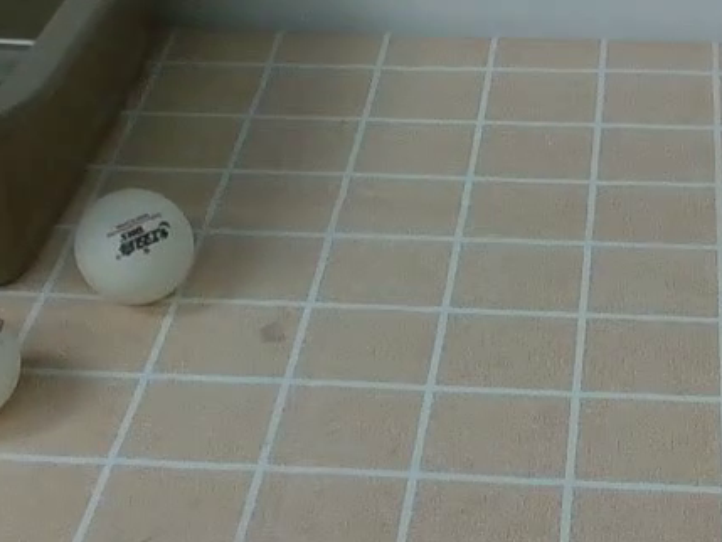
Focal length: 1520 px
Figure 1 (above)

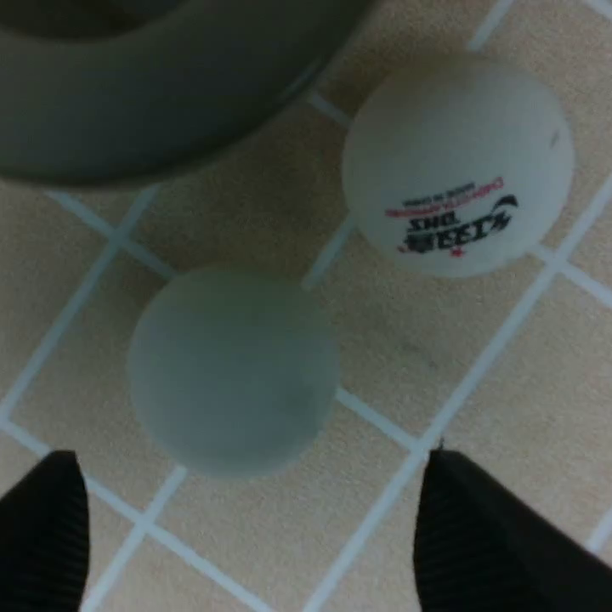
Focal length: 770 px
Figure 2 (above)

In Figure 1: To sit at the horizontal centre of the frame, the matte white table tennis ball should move right.
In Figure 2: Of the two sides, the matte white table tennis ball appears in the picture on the right.
